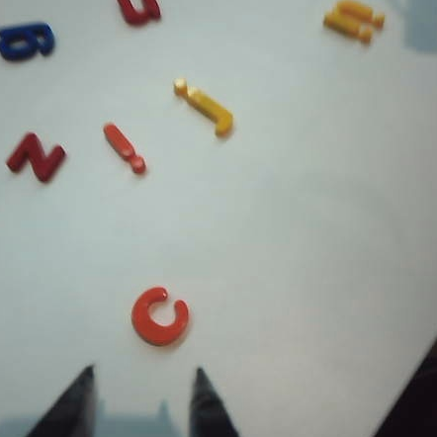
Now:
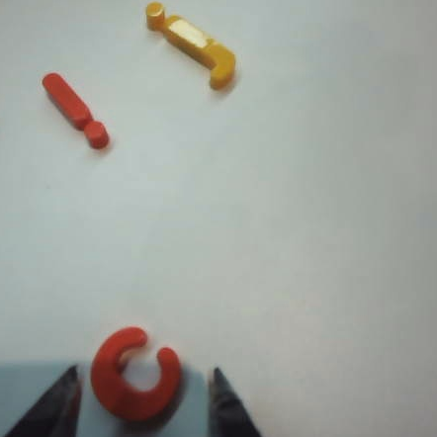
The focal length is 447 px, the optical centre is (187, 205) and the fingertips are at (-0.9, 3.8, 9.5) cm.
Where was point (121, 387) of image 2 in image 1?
[150, 323]
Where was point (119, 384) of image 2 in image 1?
[148, 320]
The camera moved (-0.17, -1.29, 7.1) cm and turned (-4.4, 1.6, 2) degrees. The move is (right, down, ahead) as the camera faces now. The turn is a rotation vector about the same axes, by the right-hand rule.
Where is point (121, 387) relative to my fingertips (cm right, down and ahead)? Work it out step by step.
Match in image 1: (150, 323)
Lens distortion: small
Corrected for the turn = (150, 323) rotated by (4.4, -1.6, -2) degrees = (142, 289)
Disparity in y = 289 − 387 = -98 px
Pixels from centre = 289 − 205 = 84 px
Depth = (focal length × move down − pixels from centre × move ahead) / disparity = (447 × (-1.29) − 84 × 7.1) / (-98) = (-576.63 − 596.4) / (-98) = -1173.03 / (-98) = 12.0 cm
Right of the camera = (x − centre x) × depth / focal length = (121 − 187) × 12.0 / 447 = -1.8 cm
Down from the camera = (y − centre y) × depth / focal length = (387 − 205) × 12.0 / 447 = 4.9 cm
From the fingertips = (right, down, depth) − fingertips = (-1.8, 4.9, 12.0) − (-0.9, 3.8, 9.5) = (-0.9, 1.1, 2.5) cm
Would the fingertips close on that exact spot? no
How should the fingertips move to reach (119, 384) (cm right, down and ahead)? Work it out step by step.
Match in image 1: (148, 320)
Lens distortion: small
Corrected for the turn = (148, 320) rotated by (4.4, -1.6, -2) degrees = (140, 286)
Disparity in y = 286 − 384 = -98 px
Pixels from centre = 286 − 205 = 81 px
Depth = (focal length × move down − pixels from centre × move ahead) / disparity = (447 × (-1.29) − 81 × 7.1) / (-98) = (-576.63 − 575.1) / (-98) = -1151.73 / (-98) = 11.8 cm
Right of the camera = (x − centre x) × depth / focal length = (119 − 187) × 11.8 / 447 = -1.8 cm
Down from the camera = (y − centre y) × depth / focal length = (384 − 205) × 11.8 / 447 = 4.7 cm
From the fingertips = (right, down, depth) − fingertips = (-1.8, 4.7, 11.8) − (-0.9, 3.8, 9.5) = (-0.9, 0.9, 2.3) cm
Would the fingertips close on that exact spot? no
